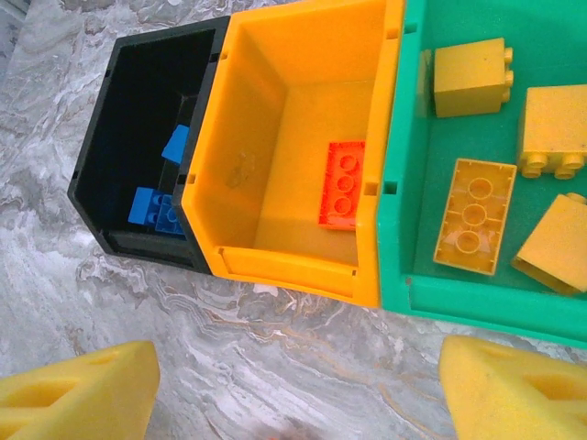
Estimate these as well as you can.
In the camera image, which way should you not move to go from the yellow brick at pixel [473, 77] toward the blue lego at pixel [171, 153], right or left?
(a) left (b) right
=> (b)
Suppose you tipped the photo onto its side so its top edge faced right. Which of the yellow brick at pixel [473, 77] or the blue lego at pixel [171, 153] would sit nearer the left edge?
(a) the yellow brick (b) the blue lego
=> (b)
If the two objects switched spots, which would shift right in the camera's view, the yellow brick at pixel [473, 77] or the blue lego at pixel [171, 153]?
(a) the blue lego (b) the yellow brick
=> (a)
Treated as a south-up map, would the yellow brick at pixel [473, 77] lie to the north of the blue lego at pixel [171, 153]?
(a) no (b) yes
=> (a)
